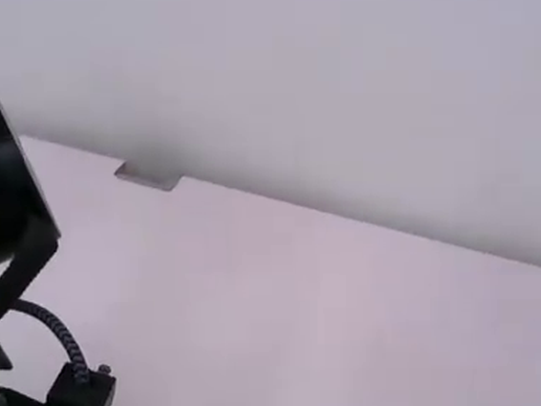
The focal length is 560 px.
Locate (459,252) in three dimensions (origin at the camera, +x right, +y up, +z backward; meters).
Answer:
(0.179, -0.047, -0.527)

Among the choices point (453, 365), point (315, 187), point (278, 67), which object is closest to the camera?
point (453, 365)

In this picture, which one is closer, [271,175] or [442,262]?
[442,262]

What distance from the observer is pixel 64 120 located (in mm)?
619

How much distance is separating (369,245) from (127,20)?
311mm

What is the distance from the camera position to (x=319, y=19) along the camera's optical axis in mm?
475

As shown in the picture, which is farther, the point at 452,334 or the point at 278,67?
the point at 278,67

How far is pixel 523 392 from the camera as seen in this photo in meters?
0.405

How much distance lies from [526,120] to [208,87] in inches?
11.35

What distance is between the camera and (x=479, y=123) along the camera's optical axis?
0.483 meters

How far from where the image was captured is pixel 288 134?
545 millimetres

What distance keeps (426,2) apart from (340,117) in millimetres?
125

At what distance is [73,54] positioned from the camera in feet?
1.864

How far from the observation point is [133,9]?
0.521 m

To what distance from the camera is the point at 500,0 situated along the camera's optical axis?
0.425m

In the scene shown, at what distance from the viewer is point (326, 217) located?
55.2 centimetres

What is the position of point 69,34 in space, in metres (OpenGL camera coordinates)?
(-0.200, 0.167, -0.557)

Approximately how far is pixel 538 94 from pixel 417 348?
228 mm

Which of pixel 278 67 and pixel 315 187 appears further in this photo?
pixel 315 187

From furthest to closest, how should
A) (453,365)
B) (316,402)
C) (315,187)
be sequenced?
(315,187) > (453,365) > (316,402)

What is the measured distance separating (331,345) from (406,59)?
24.4 cm

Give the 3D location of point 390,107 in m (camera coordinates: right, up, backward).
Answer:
(0.107, 0.085, -0.499)

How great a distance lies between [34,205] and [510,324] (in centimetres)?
40.7
